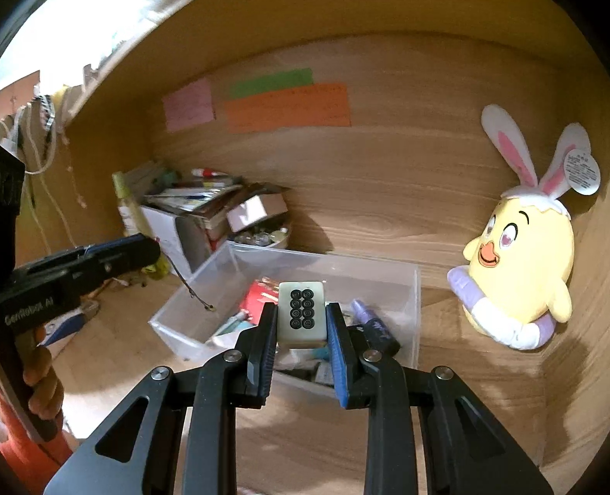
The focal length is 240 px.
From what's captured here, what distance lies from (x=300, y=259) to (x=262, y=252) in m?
0.054

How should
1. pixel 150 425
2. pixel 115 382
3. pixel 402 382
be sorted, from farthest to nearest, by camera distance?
1. pixel 115 382
2. pixel 402 382
3. pixel 150 425

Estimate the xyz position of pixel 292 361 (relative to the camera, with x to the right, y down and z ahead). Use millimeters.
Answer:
(-13, 121, 234)

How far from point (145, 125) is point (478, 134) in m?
0.650

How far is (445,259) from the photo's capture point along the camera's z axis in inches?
13.23

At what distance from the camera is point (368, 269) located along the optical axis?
0.269 meters

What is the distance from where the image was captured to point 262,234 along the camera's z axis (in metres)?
0.367

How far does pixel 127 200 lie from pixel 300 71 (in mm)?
339

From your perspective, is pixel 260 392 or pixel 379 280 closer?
pixel 260 392

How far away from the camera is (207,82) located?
323 millimetres

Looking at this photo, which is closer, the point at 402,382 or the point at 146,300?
the point at 402,382

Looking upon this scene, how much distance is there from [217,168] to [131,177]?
7.71 inches

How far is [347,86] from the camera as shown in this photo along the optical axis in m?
0.261

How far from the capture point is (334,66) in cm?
25.1

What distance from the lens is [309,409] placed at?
7.77 inches

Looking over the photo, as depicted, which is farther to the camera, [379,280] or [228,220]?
[228,220]

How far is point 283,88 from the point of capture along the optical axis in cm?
29.4

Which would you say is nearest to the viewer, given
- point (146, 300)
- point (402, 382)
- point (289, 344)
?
point (402, 382)

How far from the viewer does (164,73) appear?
0.819 feet

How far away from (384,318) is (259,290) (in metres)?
0.166

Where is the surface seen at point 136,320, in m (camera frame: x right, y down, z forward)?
(-0.279, 0.120, 0.310)

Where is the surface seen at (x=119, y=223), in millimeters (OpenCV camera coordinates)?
(-418, -57, 419)

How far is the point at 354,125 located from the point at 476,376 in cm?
34.9
